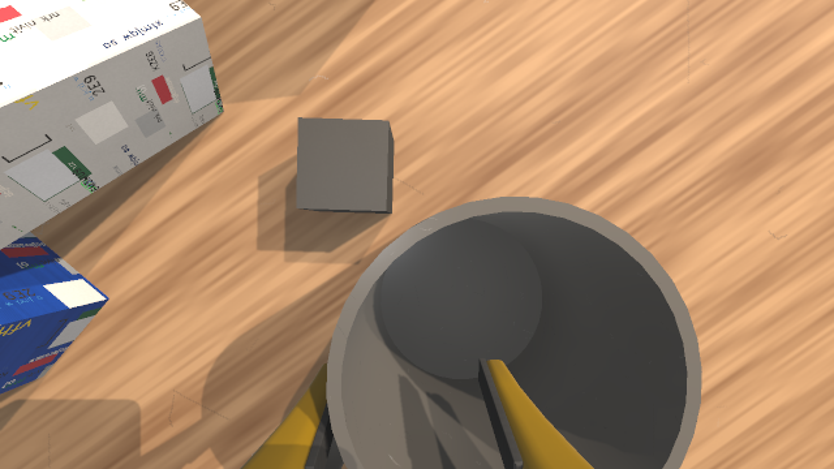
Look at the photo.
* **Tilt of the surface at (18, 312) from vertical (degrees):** 0 deg
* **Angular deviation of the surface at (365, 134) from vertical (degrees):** 90 deg
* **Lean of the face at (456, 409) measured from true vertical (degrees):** 0 deg
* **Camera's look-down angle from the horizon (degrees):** 88 deg
